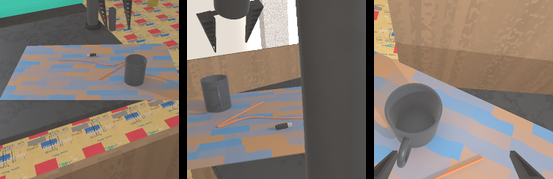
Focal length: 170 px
Tell me the distance from the viewpoint to the mug at pixel (413, 117). Answer: about 0.314 m
Tell me the distance from the viewpoint to the spot at (439, 94). Answer: about 0.354 m
Tell me the distance from the viewpoint to the spot at (547, 21). Answer: about 0.505 m
Tell me the distance from the viewpoint to the spot at (385, 40). Answer: about 1.176 m
Tell me the distance from the viewpoint to the spot at (543, 76). Answer: about 0.778 m
Tell me the distance from the viewpoint to the spot at (506, 58). Answer: about 0.650 m
From where this photo was taken, how far away is the spot at (487, 58)? Answer: about 0.643 m
